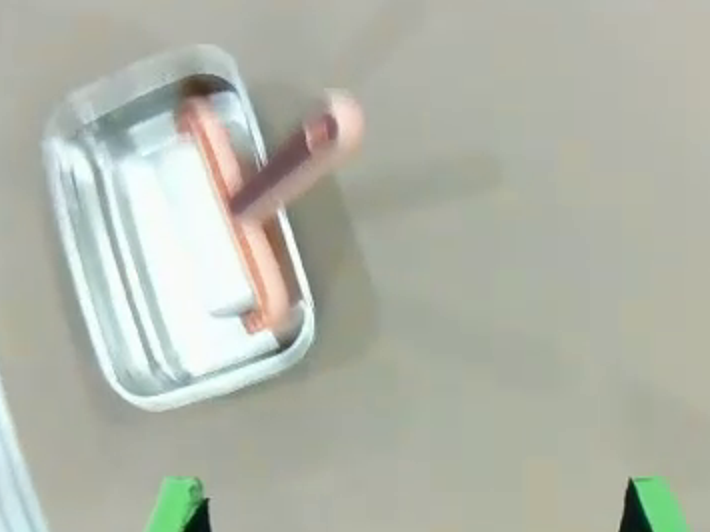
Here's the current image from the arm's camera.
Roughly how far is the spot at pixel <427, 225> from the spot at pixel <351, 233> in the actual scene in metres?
0.046 m
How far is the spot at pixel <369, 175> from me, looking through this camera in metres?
0.441 m
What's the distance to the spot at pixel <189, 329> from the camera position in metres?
0.449 m
